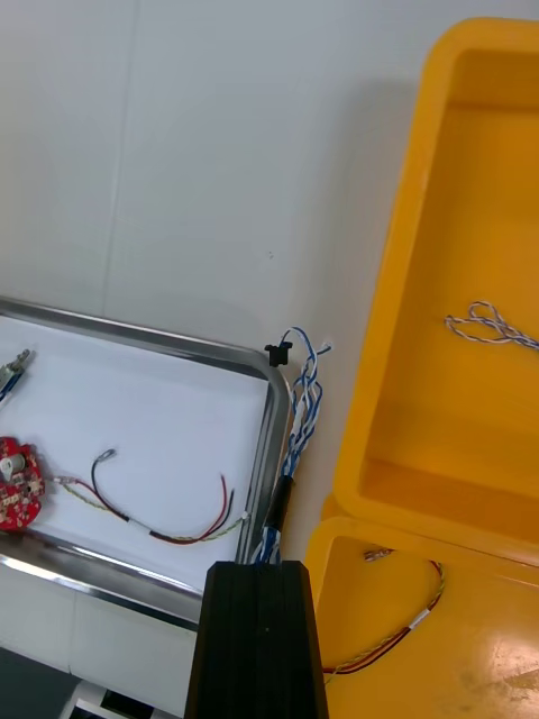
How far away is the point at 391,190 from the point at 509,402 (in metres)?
0.179

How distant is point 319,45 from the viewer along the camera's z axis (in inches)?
12.57

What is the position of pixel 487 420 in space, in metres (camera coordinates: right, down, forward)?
(0.172, 0.046, 0.332)

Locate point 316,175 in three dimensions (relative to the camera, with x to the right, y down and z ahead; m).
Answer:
(0.042, -0.139, 0.334)

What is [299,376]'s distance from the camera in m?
0.358

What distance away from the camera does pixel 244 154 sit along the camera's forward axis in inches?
13.51

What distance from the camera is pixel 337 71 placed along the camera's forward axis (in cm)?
31.9

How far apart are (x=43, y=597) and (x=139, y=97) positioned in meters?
0.490

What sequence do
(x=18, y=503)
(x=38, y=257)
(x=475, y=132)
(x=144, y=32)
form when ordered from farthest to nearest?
(x=18, y=503) > (x=38, y=257) > (x=144, y=32) > (x=475, y=132)

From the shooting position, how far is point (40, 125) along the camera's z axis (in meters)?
0.376

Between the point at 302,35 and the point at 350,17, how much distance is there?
0.035 metres

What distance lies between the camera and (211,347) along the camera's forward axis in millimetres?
340

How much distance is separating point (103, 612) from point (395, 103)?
0.525 metres

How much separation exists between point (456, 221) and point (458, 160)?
0.043m

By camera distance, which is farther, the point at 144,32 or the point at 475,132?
the point at 144,32

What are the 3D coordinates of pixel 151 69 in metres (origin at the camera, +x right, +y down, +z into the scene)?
(-0.086, -0.230, 0.348)

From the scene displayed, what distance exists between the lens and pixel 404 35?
0.306 m

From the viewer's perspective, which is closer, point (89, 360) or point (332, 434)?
point (332, 434)

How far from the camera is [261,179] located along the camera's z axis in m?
0.343

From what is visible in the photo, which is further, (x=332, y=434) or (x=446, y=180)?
(x=332, y=434)

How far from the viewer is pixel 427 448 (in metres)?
0.345

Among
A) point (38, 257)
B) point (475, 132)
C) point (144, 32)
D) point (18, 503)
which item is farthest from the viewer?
point (18, 503)
